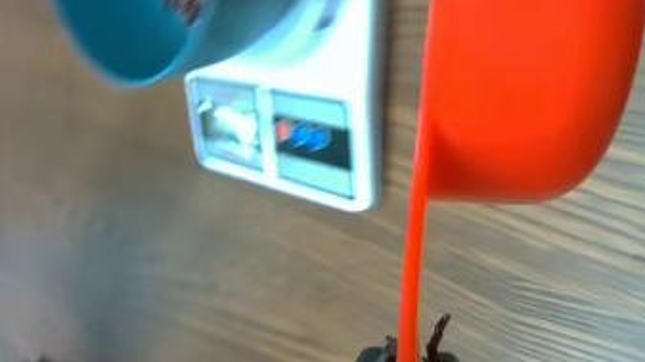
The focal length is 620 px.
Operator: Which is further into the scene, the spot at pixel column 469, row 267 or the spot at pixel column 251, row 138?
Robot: The spot at pixel column 251, row 138.
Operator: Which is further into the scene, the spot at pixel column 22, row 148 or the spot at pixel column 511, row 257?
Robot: The spot at pixel column 22, row 148.
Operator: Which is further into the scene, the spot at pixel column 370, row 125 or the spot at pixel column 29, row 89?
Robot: The spot at pixel column 29, row 89.
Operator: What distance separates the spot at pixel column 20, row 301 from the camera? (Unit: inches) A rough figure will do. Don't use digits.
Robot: Thirty inches.
